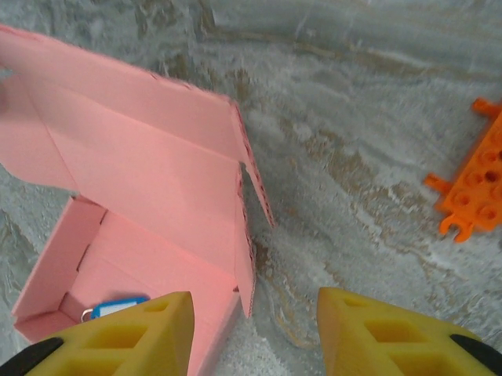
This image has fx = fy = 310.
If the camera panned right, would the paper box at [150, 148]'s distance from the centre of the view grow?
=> Yes
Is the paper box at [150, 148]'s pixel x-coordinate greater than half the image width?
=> No
